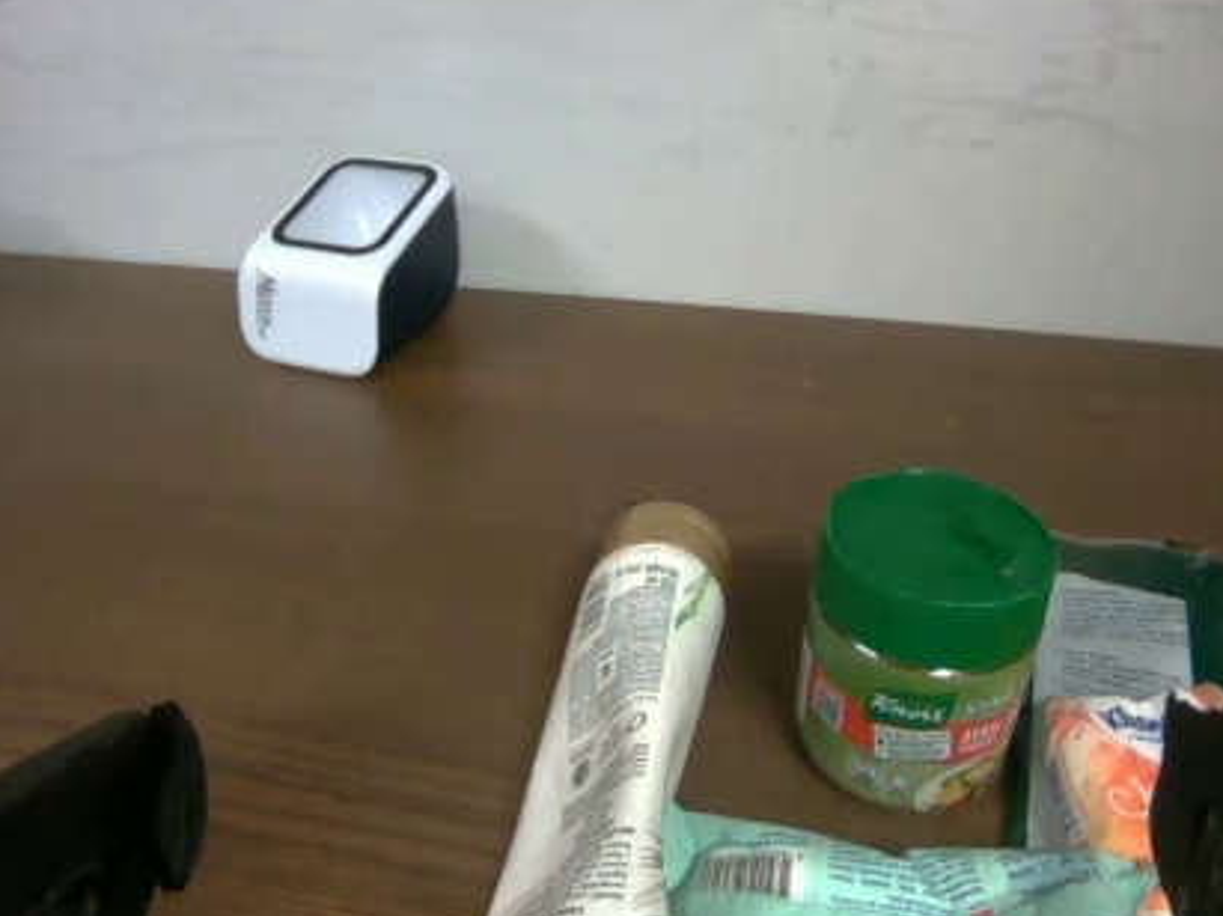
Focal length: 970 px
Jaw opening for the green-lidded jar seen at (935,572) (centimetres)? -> 6.2
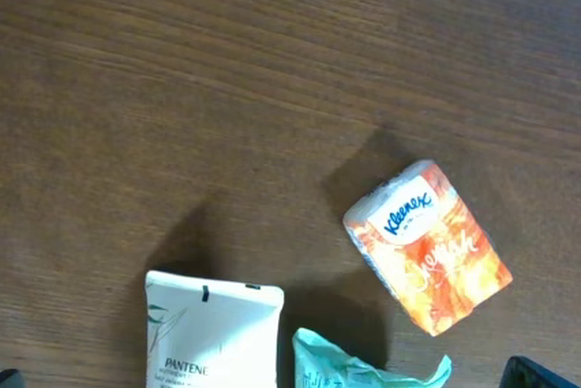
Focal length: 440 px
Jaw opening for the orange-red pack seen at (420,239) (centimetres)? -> 5.4
